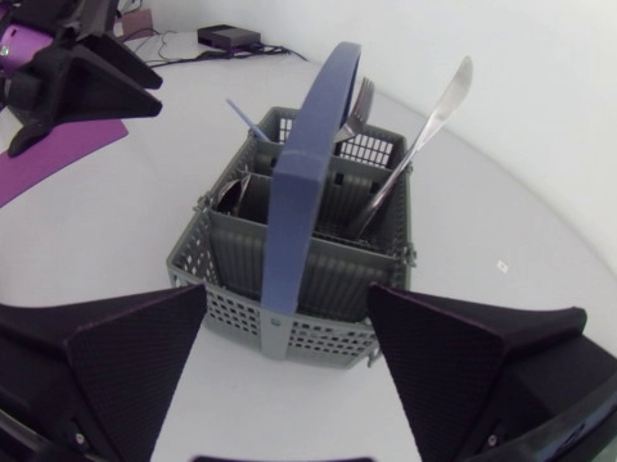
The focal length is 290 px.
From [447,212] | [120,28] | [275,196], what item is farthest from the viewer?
[120,28]

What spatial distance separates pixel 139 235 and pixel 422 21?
65.8cm

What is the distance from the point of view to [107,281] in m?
0.264

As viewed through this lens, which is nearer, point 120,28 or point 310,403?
point 310,403

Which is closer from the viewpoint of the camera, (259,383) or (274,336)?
(274,336)

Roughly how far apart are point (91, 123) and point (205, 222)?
0.499 metres

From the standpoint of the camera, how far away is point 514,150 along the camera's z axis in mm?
479

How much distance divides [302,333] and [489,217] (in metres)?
0.377

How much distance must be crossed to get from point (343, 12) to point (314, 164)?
72.9 centimetres

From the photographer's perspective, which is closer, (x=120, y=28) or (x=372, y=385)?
(x=372, y=385)

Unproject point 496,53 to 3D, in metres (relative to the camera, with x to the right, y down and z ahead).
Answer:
(0.372, -0.334, 0.398)

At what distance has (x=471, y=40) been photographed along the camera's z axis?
421mm

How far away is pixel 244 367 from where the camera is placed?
23.8cm

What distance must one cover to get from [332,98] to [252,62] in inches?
29.21

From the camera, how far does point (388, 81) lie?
2.044 feet

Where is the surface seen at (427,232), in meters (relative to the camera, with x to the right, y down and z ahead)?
(0.158, 0.004, 0.367)

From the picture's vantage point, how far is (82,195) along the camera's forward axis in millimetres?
336

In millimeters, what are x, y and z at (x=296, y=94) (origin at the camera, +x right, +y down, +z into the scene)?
(-24, -296, 585)

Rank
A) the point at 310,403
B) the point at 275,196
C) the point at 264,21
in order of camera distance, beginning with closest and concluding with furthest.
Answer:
the point at 275,196 → the point at 310,403 → the point at 264,21

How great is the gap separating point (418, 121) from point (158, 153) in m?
0.522

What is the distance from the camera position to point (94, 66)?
0.120 m

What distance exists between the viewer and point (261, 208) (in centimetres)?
25.5

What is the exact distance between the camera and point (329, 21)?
0.630 m
